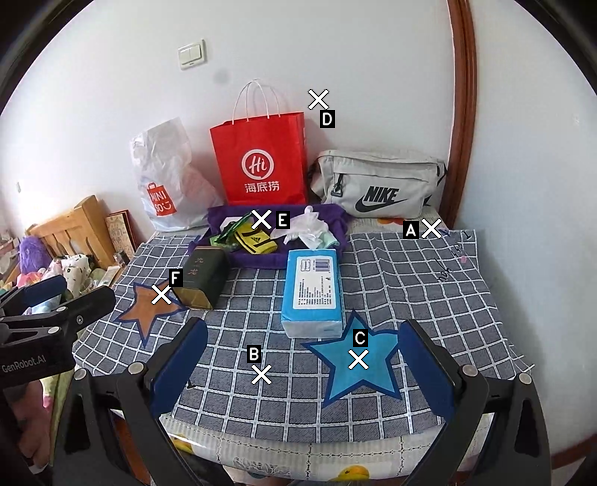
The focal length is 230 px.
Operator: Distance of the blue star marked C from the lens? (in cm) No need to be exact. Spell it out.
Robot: thirty-two centimetres
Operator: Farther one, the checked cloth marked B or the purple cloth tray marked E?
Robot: the purple cloth tray
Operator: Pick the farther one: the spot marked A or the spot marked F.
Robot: the spot marked A
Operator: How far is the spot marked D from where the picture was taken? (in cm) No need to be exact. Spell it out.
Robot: fifty-four centimetres
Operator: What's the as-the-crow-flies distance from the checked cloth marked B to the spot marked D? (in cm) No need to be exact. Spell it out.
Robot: sixty-six centimetres
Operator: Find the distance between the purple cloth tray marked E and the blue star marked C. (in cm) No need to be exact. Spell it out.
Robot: forty-four centimetres
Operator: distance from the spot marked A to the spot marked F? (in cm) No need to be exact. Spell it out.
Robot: seventy centimetres
